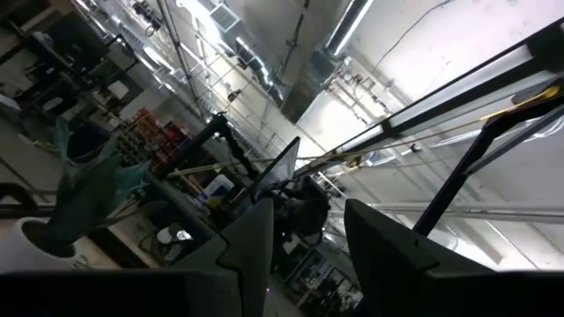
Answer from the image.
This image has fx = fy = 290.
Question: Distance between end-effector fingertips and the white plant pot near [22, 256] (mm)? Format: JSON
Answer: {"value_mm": 442}

